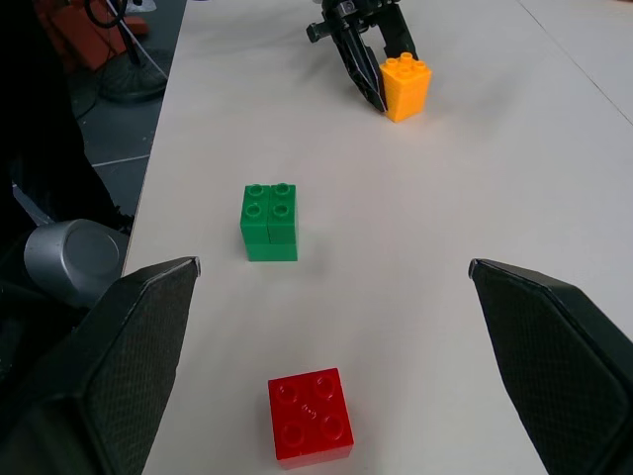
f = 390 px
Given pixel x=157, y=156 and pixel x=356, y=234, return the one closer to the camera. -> Pixel x=356, y=234
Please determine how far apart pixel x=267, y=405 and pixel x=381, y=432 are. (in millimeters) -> Roughly 54 mm
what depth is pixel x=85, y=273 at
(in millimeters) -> Roughly 374 mm
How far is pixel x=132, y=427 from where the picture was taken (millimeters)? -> Roughly 64 mm
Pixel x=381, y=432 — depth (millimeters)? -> Roughly 177 mm
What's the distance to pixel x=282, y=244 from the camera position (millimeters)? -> Roughly 225 mm
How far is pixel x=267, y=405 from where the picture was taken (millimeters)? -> Roughly 185 mm
